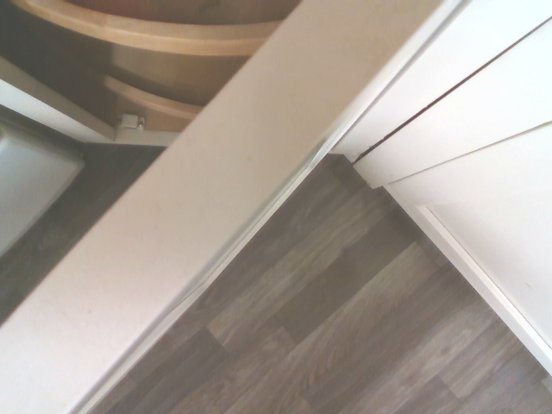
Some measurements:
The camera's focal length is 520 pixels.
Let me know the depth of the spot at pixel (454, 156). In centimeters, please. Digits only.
53.4
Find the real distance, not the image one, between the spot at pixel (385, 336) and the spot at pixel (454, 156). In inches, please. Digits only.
18.4
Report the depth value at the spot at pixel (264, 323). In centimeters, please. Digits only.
90.4
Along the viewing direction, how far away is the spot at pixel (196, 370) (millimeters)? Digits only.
900
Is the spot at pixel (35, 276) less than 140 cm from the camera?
Yes.
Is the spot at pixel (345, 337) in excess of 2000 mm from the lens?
No.
